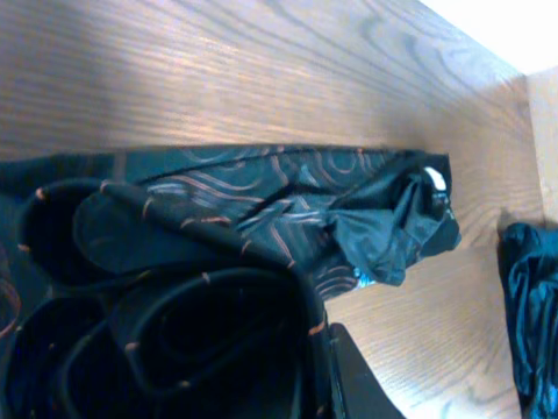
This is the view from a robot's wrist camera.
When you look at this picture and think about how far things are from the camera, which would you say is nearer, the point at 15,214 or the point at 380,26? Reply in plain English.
Depth-wise, of the point at 15,214 and the point at 380,26, the nearer is the point at 15,214.

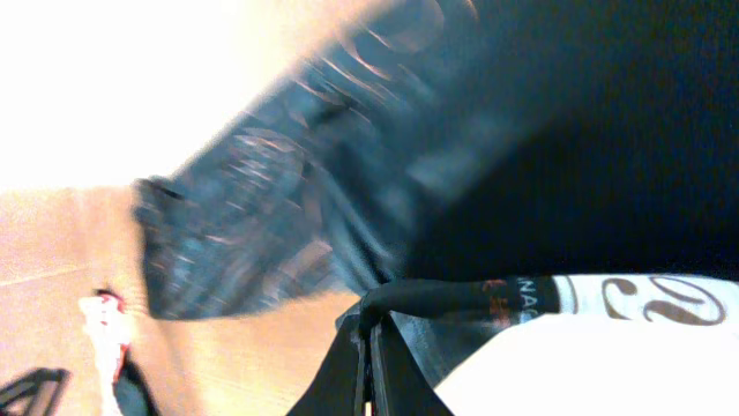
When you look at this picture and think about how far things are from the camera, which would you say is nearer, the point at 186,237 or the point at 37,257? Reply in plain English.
Depth-wise, of the point at 186,237 and the point at 37,257, the nearer is the point at 186,237.

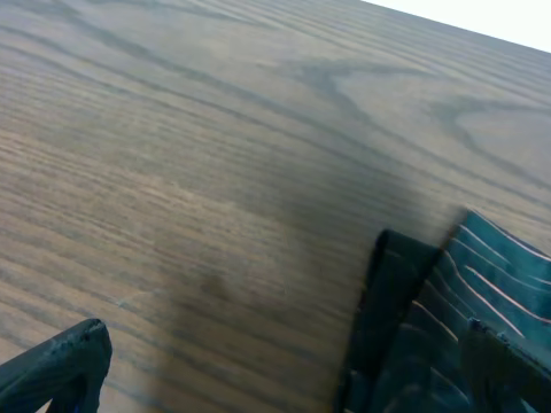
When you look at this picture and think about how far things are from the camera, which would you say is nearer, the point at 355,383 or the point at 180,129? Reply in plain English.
Depth-wise, of the point at 355,383 and the point at 180,129, the nearer is the point at 355,383.

